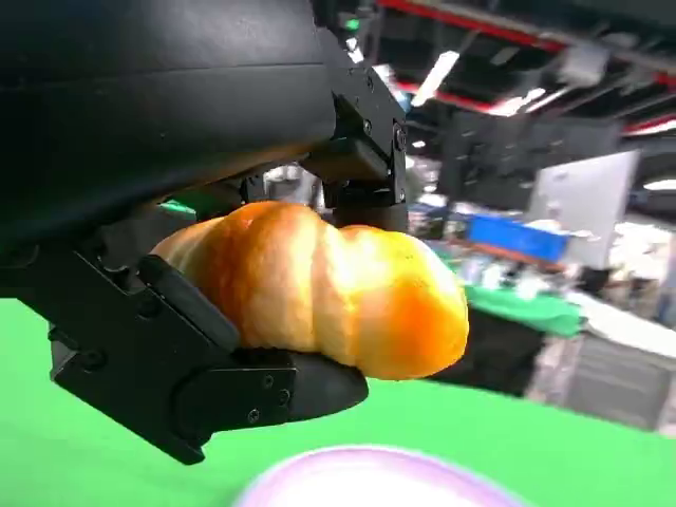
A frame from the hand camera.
1. If I'm looking through this camera, how far away is point (586, 55)? Round it. Tell me briefly.
Close to 318 cm.
2. distance camera point (504, 90)
Round it. Tell me briefly.
The depth is 442 cm.
3. What distance is point (394, 466) from the camera at? Round it. Tell me briefly.
Around 28 cm.
4. How far does the camera sit from point (632, 475)? Round it. Tell me briefly.
I'd say 39 cm.
5. Please compare point (380, 439) and point (459, 95) and say which is nearer to the camera. Tell me briefly.
It's point (380, 439).
6. Determine whether point (523, 181) is positioned at a distance of less than 400 cm from the camera.
Yes.
7. how far is it point (394, 466) to point (459, 95)
Round it. Tell me briefly.
Roughly 498 cm.
